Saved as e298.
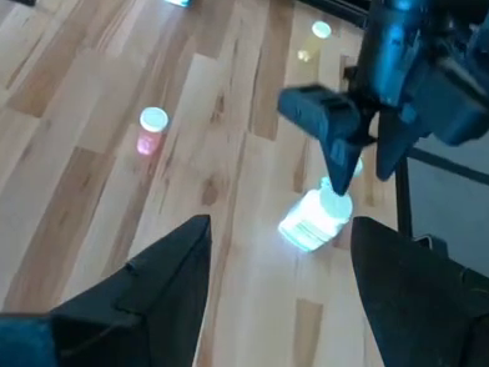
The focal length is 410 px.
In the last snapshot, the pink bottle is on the left.
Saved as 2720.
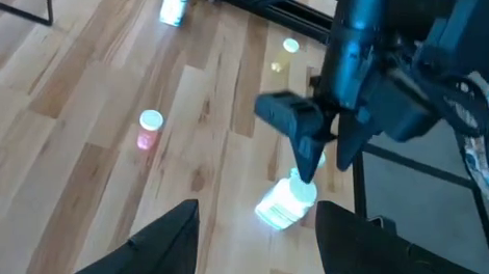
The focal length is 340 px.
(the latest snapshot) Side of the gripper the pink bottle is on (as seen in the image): left
